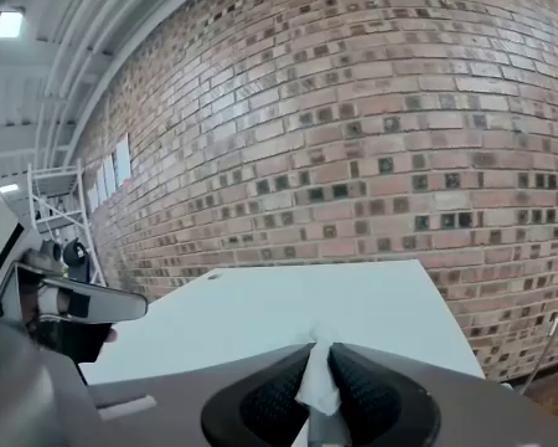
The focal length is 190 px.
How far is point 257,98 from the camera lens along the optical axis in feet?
2.06

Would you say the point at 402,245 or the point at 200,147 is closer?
the point at 402,245

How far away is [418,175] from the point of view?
43.2cm

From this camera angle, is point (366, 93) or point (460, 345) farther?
point (366, 93)

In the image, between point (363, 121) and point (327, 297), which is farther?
point (363, 121)

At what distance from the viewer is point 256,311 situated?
0.38 meters

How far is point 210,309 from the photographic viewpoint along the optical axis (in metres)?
0.43

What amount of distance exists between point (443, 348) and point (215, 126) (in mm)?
924

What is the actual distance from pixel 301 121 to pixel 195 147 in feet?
1.57

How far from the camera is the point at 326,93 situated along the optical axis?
52.1 cm

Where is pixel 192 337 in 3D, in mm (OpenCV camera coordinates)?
(-182, 216, 329)

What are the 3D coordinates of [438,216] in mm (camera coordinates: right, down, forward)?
(450, -35, 415)

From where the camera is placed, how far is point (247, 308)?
1.325 ft

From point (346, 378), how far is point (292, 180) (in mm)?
586

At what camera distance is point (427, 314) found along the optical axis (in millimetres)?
218

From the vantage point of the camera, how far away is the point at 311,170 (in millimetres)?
577

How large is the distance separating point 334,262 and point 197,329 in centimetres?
43.6

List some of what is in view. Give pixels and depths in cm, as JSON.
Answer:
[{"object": "table", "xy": [298, 299], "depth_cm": 39.5}, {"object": "brick wall", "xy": [422, 127], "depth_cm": 40.8}]
